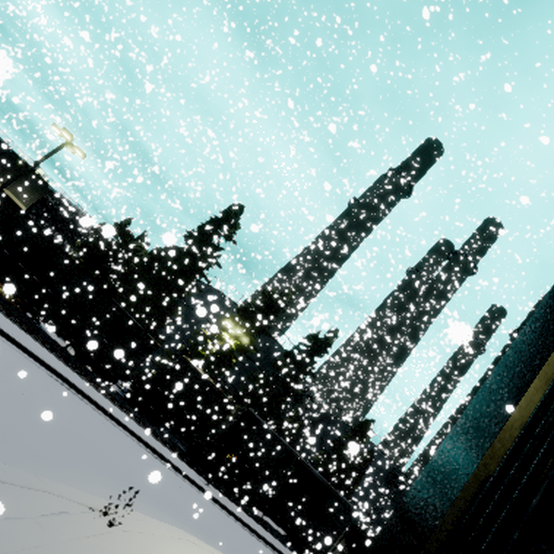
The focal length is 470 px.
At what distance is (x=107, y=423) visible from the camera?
18.4 meters

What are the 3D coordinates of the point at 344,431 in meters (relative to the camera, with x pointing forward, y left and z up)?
(51.44, -7.81, -18.10)

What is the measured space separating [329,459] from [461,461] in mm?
44354

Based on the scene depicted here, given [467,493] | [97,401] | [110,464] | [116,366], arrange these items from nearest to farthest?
[467,493], [110,464], [97,401], [116,366]

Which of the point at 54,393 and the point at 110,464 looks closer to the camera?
the point at 110,464

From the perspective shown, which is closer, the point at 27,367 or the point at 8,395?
the point at 8,395

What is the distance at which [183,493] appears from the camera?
16.9 metres

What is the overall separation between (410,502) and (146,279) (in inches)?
1632

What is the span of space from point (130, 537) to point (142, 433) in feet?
59.2

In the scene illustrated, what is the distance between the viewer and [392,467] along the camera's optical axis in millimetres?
49322

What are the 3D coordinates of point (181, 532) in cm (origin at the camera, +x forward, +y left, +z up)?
(850, 176, -484)

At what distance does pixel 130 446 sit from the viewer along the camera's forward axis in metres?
17.5

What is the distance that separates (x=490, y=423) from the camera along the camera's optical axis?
13.9 feet

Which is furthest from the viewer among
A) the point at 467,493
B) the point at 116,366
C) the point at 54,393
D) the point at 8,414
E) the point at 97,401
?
the point at 116,366

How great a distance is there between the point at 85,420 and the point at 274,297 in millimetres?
27322

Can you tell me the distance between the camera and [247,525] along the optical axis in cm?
2216

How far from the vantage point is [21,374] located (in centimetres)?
984

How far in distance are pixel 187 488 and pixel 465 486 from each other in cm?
1786

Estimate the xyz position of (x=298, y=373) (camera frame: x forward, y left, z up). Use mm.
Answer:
(42847, -2170, -9241)

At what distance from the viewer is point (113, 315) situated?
3113 cm

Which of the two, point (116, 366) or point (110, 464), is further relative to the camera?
point (116, 366)

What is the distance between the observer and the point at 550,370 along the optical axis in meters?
4.32

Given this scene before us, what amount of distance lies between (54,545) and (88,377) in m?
24.4
